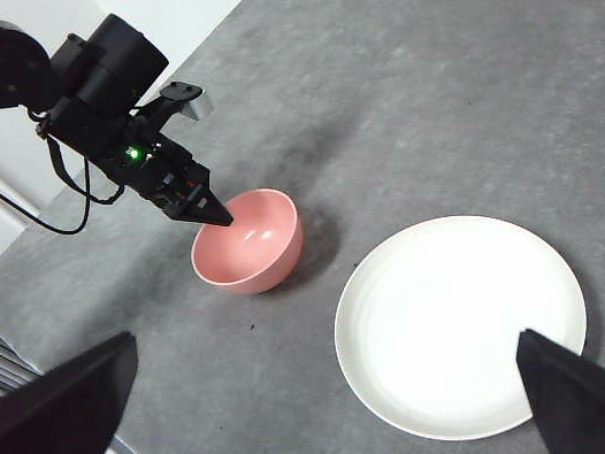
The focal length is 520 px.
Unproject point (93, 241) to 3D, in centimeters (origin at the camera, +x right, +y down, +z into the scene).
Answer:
(-28.8, 2.1, 73.5)

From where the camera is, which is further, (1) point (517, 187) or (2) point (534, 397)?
(1) point (517, 187)

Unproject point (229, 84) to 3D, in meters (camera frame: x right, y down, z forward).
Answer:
(-0.118, -0.232, 0.847)

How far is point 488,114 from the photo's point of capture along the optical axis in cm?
57.0

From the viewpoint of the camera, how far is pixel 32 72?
41.5 cm

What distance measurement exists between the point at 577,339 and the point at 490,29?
44.1cm

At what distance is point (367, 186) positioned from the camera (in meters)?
0.581

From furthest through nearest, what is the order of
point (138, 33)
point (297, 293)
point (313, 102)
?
point (313, 102) → point (297, 293) → point (138, 33)

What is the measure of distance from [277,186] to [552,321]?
1.168 ft

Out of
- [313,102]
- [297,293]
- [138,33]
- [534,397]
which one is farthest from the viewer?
[313,102]

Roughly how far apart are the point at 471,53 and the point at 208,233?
1.292ft

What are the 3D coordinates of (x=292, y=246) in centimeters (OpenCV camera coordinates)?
(-1.0, 1.9, 51.0)

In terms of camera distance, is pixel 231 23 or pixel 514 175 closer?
pixel 514 175

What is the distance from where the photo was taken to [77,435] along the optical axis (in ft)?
0.333

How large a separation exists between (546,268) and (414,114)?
0.889 ft

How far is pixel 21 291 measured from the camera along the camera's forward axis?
735mm

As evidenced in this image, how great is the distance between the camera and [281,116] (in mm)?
734

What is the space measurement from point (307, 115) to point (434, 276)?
33.3 centimetres

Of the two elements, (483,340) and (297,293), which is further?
(297,293)

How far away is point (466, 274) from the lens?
0.460 metres

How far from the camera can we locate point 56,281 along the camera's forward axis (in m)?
0.715

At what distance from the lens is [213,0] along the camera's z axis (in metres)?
1.111

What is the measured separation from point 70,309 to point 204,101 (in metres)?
0.334
